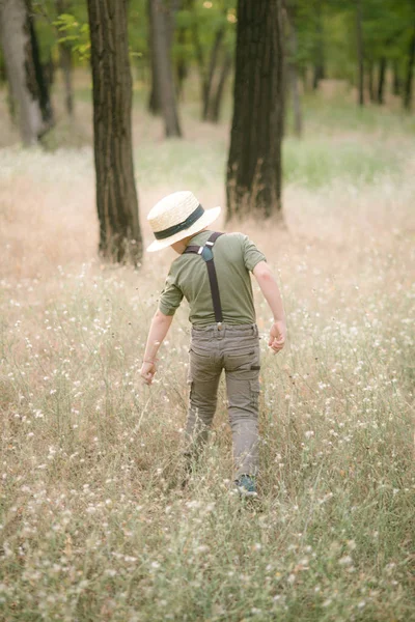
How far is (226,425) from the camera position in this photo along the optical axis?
13.3 ft

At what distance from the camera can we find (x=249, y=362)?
3.62 metres

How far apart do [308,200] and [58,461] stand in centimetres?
904

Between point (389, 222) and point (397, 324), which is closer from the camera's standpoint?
point (397, 324)

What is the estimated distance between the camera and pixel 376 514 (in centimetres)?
324

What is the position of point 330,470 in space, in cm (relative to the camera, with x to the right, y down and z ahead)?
(75, 97, 358)

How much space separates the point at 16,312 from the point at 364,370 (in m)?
3.32

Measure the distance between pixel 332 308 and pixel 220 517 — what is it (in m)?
3.54

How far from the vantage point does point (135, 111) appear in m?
31.7

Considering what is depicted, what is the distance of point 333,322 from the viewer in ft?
17.9

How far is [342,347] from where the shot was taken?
479 cm

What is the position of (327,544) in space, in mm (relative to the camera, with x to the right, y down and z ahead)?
(606, 1184, 2957)

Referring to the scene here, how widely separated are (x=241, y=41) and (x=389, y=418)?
22.7 ft

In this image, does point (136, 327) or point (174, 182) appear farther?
point (174, 182)

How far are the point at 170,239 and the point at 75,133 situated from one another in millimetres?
15877

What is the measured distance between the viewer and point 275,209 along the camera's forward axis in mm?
9133

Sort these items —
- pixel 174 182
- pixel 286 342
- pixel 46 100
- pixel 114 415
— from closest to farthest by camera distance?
pixel 114 415
pixel 286 342
pixel 174 182
pixel 46 100

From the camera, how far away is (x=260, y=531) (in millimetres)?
3076

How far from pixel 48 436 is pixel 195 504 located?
4.87 ft

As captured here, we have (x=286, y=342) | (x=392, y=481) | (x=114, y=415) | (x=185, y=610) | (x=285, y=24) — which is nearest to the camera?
(x=185, y=610)

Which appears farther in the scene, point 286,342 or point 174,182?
point 174,182

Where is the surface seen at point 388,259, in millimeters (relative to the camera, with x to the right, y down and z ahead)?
(2353, -667, 7594)

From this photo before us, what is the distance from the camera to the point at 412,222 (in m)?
9.52
